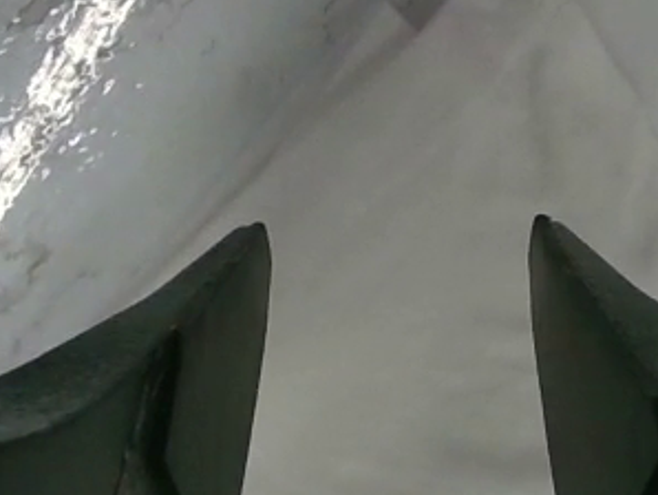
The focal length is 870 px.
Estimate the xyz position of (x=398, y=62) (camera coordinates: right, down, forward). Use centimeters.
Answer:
(1.5, -4.1, 18.9)

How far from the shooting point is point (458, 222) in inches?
7.89

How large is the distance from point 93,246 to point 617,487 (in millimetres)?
136

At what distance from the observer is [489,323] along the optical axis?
208 mm

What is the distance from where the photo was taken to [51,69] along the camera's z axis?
183mm

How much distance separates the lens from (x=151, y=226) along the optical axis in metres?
0.195

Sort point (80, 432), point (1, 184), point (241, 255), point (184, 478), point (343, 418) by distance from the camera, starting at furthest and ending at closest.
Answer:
point (343, 418) → point (1, 184) → point (241, 255) → point (184, 478) → point (80, 432)

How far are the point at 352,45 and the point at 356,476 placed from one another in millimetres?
103

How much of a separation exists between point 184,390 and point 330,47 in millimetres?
110

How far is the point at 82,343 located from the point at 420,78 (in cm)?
11.4

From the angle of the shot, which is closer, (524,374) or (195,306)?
(195,306)

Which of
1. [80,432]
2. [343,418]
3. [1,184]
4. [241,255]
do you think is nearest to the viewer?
[80,432]

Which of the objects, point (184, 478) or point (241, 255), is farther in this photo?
point (241, 255)

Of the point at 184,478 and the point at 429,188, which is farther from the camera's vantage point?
the point at 429,188

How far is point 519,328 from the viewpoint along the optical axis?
0.209m

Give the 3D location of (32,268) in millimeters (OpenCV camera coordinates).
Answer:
(-64, 4, 195)

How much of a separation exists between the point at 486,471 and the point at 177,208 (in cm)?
10.0

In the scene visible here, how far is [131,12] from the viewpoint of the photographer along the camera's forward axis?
0.595ft

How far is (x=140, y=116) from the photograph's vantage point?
188 mm

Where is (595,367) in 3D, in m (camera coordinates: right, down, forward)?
(0.030, 0.013, 0.096)

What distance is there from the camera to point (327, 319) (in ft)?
0.670

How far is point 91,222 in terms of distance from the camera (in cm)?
19.3
